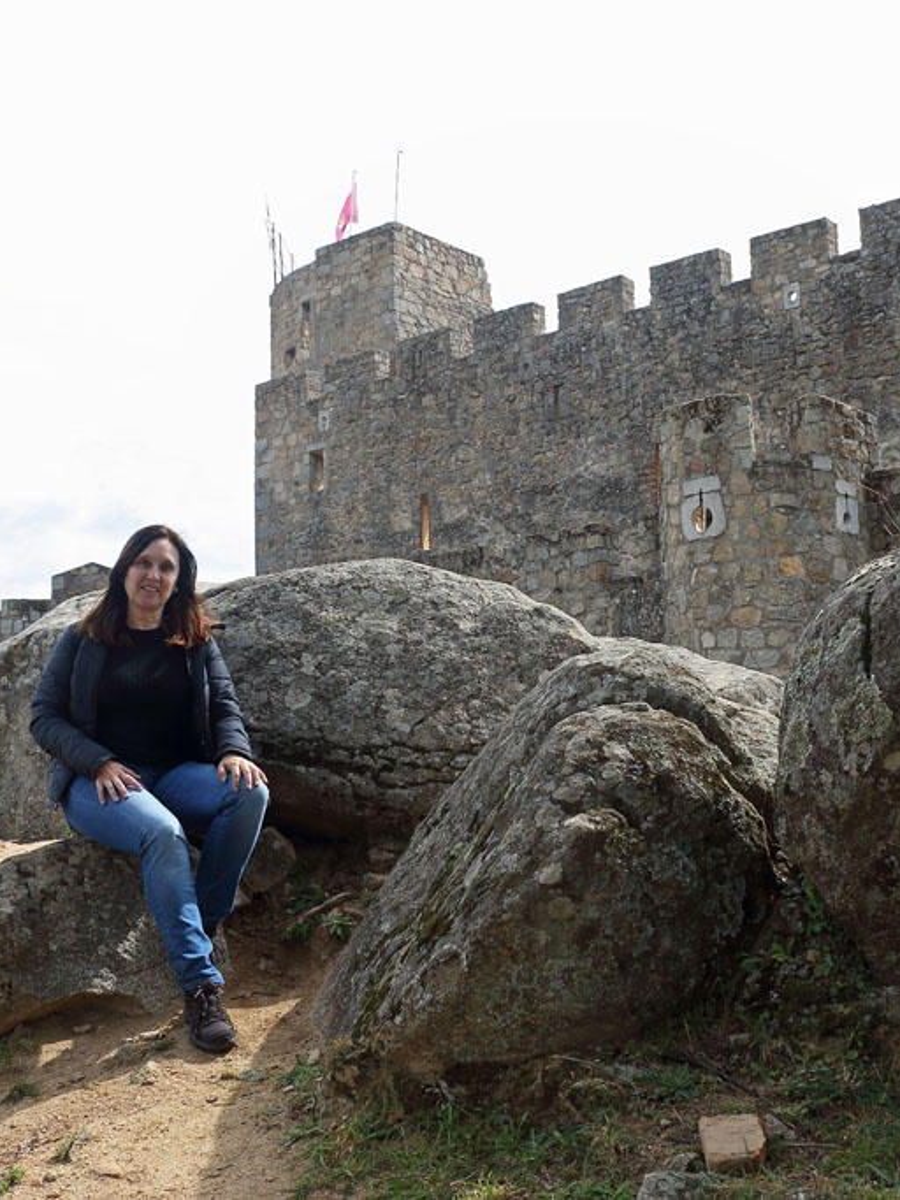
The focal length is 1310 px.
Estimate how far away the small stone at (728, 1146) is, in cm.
313.9
